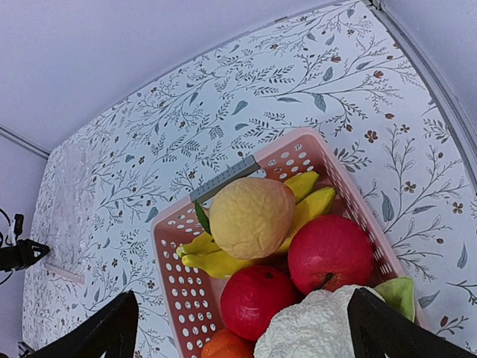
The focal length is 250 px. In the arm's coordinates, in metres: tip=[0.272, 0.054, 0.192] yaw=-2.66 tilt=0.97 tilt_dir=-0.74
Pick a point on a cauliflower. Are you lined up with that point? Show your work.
Cauliflower: pixel (311, 328)
Where the gripper would land if it went straight down: (303, 296)
Gap right in the image ≈ 0.012 m
Gap up in the image ≈ -0.021 m
Image right, in the arm's axes = (cos(yaw), sin(yaw)) = (cos(-2.66), sin(-2.66)) = (-0.886, -0.463)
Image up, in the arm's axes = (-sin(yaw), cos(yaw)) = (0.463, -0.886)
Move = gap right * image right + gap up * image up = 0.012 * (-0.886, -0.463) + (-0.021) * (0.463, -0.886) = (-0.020, 0.013) m
New position = tip + move = (0.272, 0.054) + (-0.020, 0.013) = (0.252, 0.067) m
Length of the move = sqrt((-0.020)^2 + 0.013^2) = 0.024 m
Lined up (within 0.02 m)? 0.024 >= 0.02, so no
